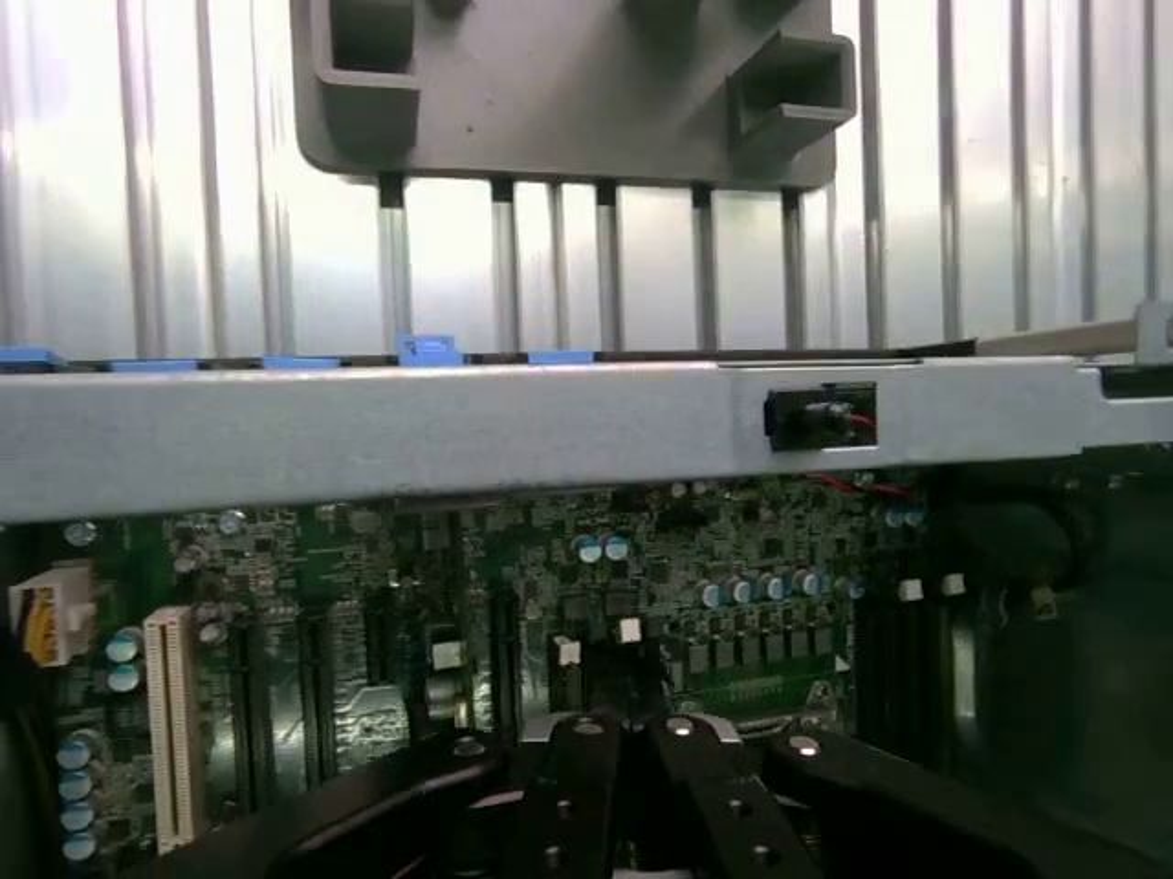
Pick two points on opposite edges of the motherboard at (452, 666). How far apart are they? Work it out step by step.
True size ≈ 27.3 cm
Edges: (52, 701), (852, 632)
Size in the image = sqrt((852 - 52)^2 + (701 - 632)^2) = 803 px
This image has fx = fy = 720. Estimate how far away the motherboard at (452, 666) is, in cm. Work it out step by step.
Depth = focal length * true size / size in the image = 720 * 27.3 / 803 = 24.5 cm
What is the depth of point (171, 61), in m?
0.234
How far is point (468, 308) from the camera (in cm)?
26.2
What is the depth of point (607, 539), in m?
0.252
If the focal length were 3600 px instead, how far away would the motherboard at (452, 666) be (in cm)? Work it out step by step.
Depth = focal length * true size / size in the image = 3600 * 27.3 / 803 = 122.4 cm
